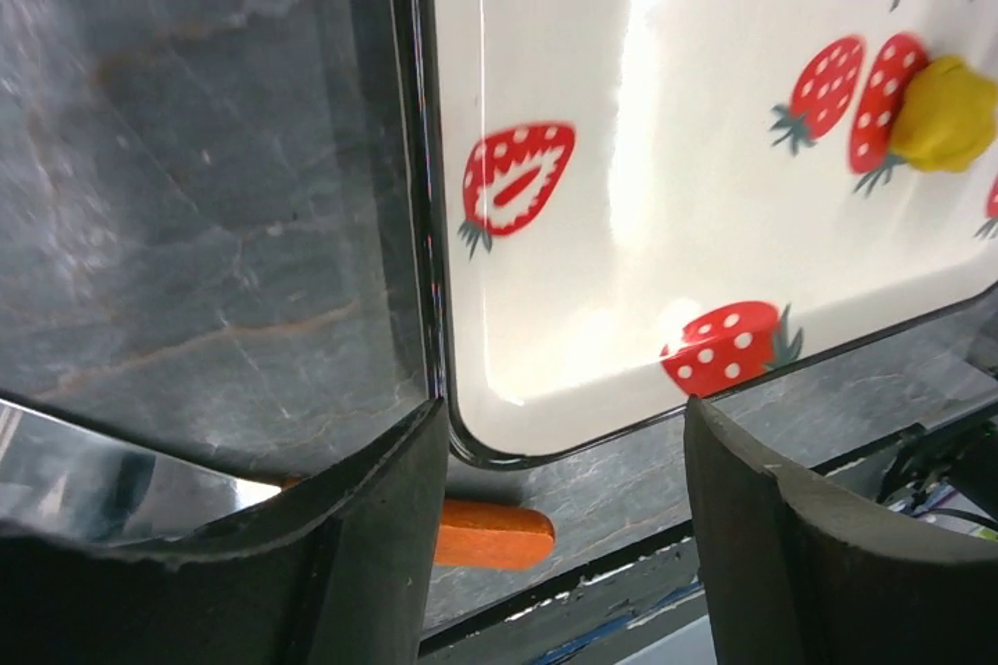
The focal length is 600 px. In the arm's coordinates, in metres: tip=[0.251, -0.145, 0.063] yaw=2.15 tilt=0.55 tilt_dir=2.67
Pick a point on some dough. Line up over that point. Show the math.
Dough: at (944, 115)
Spot straight below the gripper: (483, 302)
Offset right in the picture ≈ 0.187 m
Offset up in the picture ≈ 0.038 m
Picture right, in the arm's axes = (cos(yaw), sin(yaw)) = (cos(2.15), sin(2.15)) = (-0.547, 0.837)
Picture up, in the arm's axes = (-sin(yaw), cos(yaw)) = (-0.837, -0.547)
Move = offset right × picture right + offset up × picture up = 0.187 × (-0.547, 0.837) + 0.038 × (-0.837, -0.547) = (-0.134, 0.136) m
New position = tip + move = (0.251, -0.145) + (-0.134, 0.136) = (0.117, -0.009) m
Distance to move = √((-0.134)² + 0.136²) = 0.191 m
Lined up already (within 0.02 m)? 0.191 ≥ 0.02, so no
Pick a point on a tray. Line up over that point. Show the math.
Tray: at (602, 277)
Spot straight below the gripper: (483, 302)
Offset right in the picture ≈ 0.044 m
Offset up in the picture ≈ -0.004 m
Picture right, in the arm's axes = (cos(yaw), sin(yaw)) = (cos(2.15), sin(2.15)) = (-0.547, 0.837)
Picture up, in the arm's axes = (-sin(yaw), cos(yaw)) = (-0.837, -0.547)
Move = offset right × picture right + offset up × picture up = 0.044 × (-0.547, 0.837) + (-0.004) × (-0.837, -0.547) = (-0.021, 0.039) m
New position = tip + move = (0.251, -0.145) + (-0.021, 0.039) = (0.230, -0.106) m
Distance to move = √((-0.021)² + 0.039²) = 0.044 m
Lined up already (within 0.02 m)? 0.044 ≥ 0.02, so no
